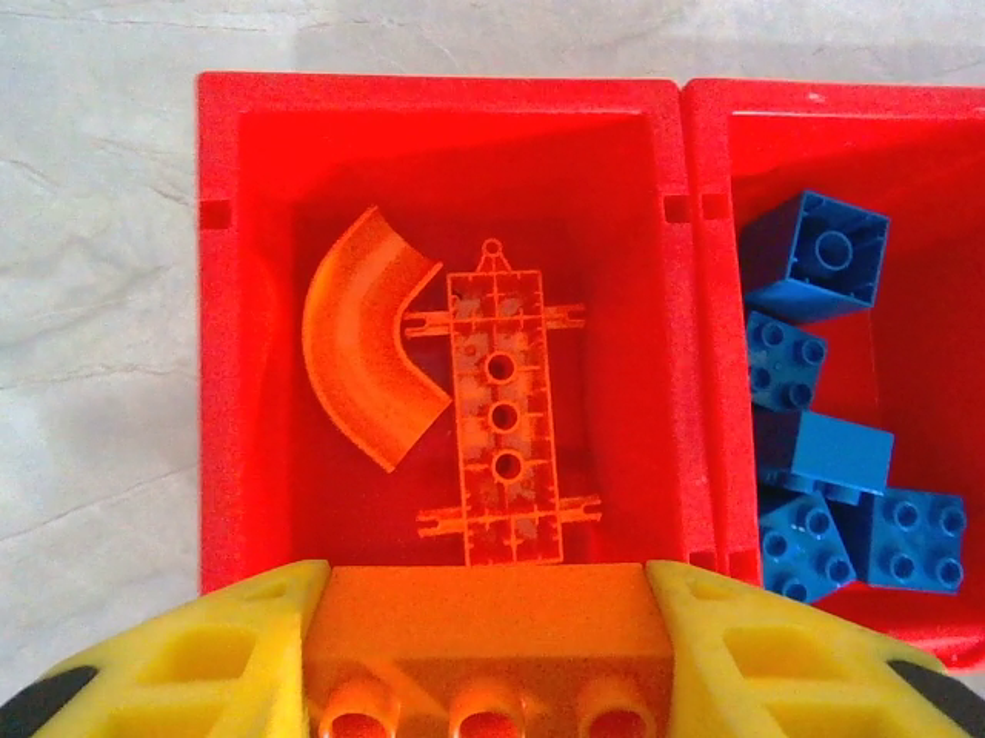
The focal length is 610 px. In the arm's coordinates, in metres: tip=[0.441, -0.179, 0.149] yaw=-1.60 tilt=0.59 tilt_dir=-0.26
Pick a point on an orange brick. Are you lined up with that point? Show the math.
Orange brick: at (490, 623)
Where the gripper would land: (488, 599)
Offset right in the image ≈ -0.003 m
Offset up in the image ≈ 0.002 m
Image right, in the arm's axes = (cos(yaw), sin(yaw)) = (cos(-1.60), sin(-1.60)) = (-0.029, -1.000)
Image up, in the arm's axes = (-sin(yaw), cos(yaw)) = (1.000, -0.029)
Move = offset right × image right + offset up × image up = -0.003 × (-0.029, -1.000) + 0.002 × (1.000, -0.029) = (0.002, 0.003) m
Target = tip + move = (0.441, -0.179) + (0.002, 0.003) = (0.443, -0.176) m
Distance to move = √(0.002² + 0.003²) = 0.004 m
Lined up (within 0.02 m)? 0.004 < 0.02, so yes
